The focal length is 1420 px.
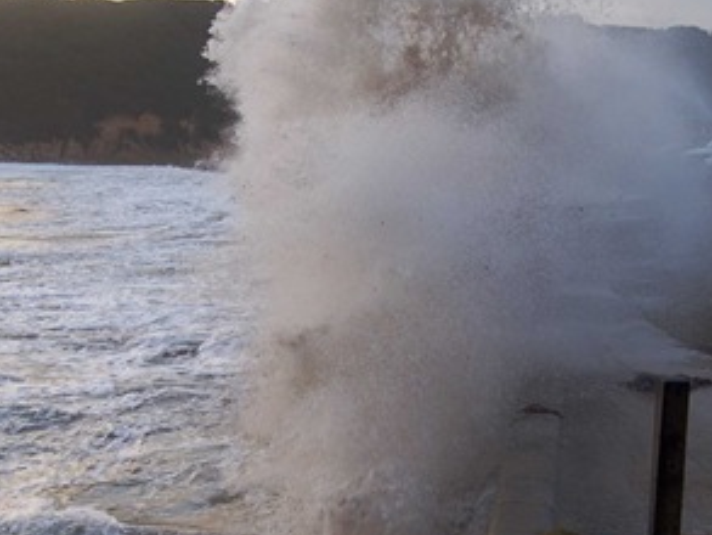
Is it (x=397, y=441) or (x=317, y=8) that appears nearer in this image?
(x=397, y=441)

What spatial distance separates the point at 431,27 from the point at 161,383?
500cm

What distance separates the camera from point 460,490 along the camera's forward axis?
9.47 m

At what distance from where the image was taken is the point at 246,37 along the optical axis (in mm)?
16414

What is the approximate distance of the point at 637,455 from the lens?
33.2 feet

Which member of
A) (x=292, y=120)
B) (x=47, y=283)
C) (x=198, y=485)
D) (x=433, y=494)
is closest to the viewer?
(x=433, y=494)

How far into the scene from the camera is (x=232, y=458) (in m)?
11.7

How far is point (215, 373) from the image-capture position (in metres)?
15.7

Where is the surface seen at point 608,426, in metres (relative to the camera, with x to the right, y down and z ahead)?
(1.97, 1.24, 11.01)

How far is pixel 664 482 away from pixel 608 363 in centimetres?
675

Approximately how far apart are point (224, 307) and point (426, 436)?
10713mm

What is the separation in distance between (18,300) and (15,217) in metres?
19.0

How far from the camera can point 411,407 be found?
1088 centimetres

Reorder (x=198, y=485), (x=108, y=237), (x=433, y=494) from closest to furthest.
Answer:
(x=433, y=494) < (x=198, y=485) < (x=108, y=237)

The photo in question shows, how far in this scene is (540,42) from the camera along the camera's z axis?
17.6 metres

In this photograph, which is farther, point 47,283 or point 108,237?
point 108,237

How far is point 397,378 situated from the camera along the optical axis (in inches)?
445

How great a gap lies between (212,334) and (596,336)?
5400 millimetres

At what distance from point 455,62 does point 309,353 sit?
4.88 m

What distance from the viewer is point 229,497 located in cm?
1056

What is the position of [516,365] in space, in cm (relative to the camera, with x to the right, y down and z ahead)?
(144, 89, 1273)

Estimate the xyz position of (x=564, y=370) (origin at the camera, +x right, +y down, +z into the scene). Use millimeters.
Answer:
(1946, 962, 13188)

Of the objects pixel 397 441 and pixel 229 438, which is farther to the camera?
pixel 229 438
